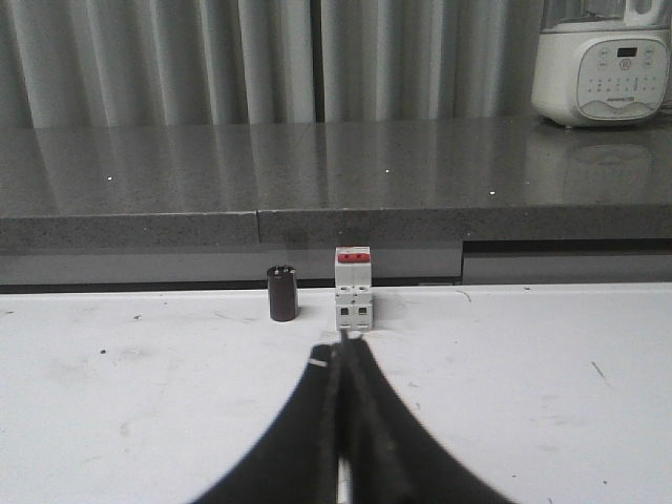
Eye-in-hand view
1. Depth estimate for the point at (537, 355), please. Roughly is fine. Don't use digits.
Eighteen inches
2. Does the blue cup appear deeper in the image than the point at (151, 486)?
Can't see any blue cup
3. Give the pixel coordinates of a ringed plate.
Not in the image
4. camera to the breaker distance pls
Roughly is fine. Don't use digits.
Twenty inches
